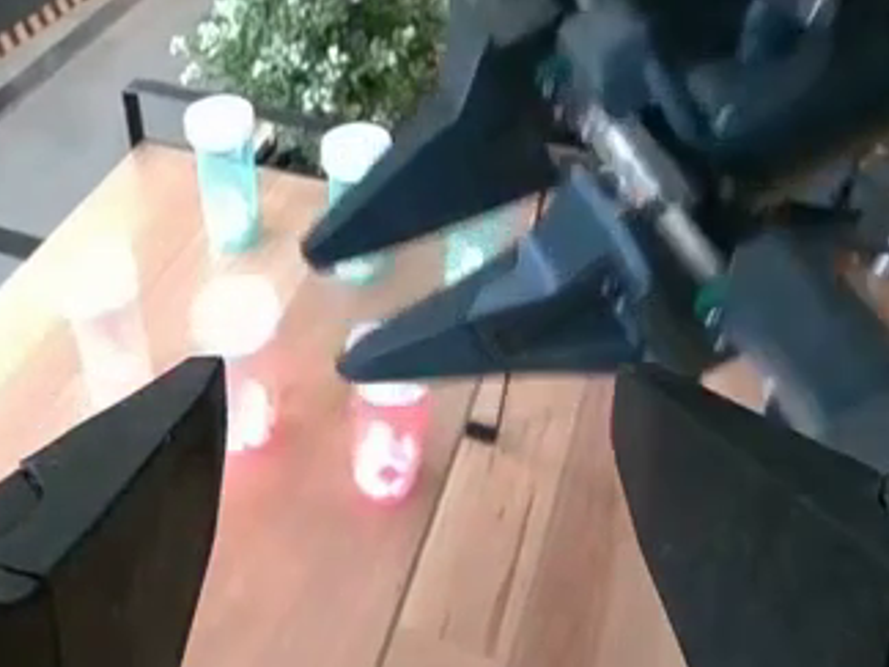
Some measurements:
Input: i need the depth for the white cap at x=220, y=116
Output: About 35.0 cm.
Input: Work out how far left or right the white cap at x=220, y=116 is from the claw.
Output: Around 6.5 cm left.
